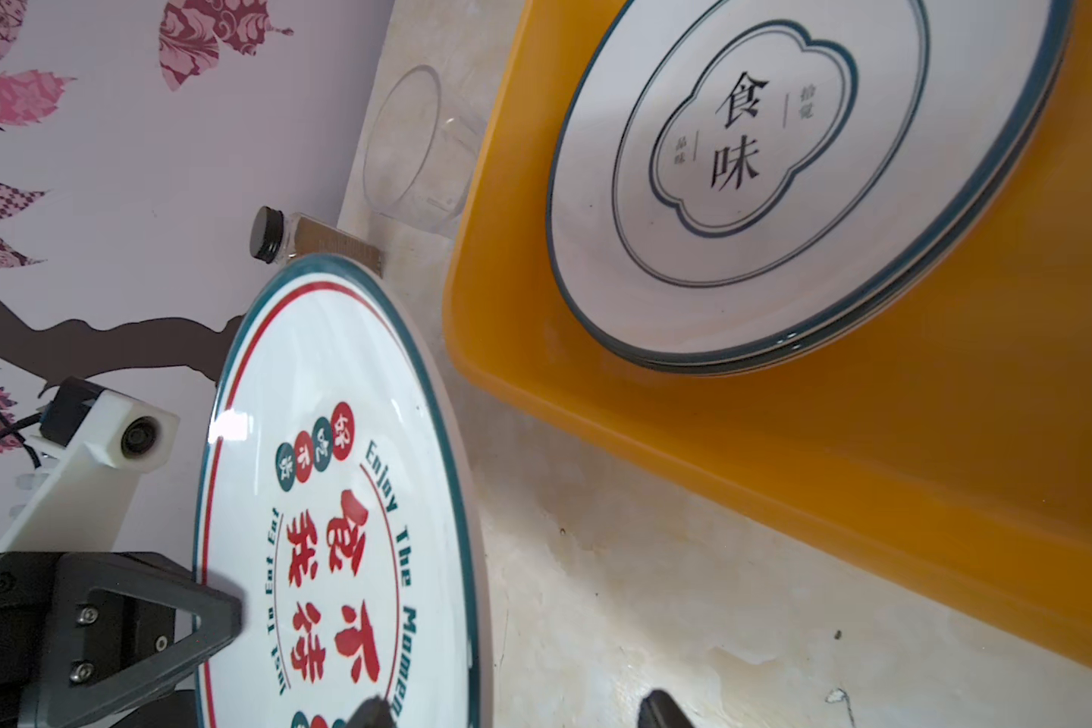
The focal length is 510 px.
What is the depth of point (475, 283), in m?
0.288
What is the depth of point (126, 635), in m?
0.232
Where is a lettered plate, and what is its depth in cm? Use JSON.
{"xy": [788, 144], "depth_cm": 20.3}
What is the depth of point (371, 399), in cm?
14.6
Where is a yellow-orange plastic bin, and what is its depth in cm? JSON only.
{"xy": [1015, 447], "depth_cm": 16.4}
